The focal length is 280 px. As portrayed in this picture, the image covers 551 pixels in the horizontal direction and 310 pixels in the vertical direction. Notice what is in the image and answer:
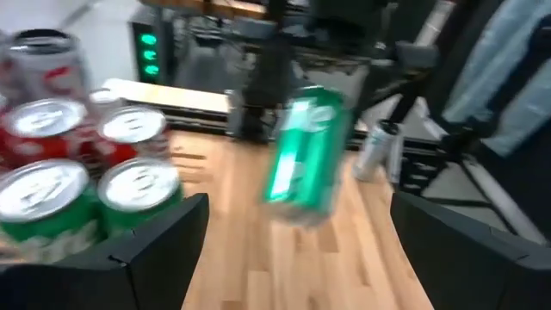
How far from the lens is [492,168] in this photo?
2.275 meters

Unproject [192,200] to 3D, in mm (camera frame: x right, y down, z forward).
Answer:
(-30, 15, 97)

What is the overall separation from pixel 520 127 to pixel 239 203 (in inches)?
93.82

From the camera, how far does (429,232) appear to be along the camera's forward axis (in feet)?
0.277

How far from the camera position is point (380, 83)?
0.259 meters

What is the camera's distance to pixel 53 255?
201mm

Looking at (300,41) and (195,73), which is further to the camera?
(195,73)

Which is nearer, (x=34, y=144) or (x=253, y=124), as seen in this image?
(x=34, y=144)

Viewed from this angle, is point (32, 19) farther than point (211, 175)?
Yes

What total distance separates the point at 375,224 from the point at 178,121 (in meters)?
0.535

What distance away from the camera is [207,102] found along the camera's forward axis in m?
0.790

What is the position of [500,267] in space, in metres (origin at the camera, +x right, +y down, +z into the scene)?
(0.049, 0.024, 0.061)

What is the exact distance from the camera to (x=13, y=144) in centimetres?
23.3

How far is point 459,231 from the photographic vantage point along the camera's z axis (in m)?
0.072

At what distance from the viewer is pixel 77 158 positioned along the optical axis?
0.253 meters

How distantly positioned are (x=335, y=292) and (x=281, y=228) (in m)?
0.151

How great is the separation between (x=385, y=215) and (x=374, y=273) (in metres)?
0.153
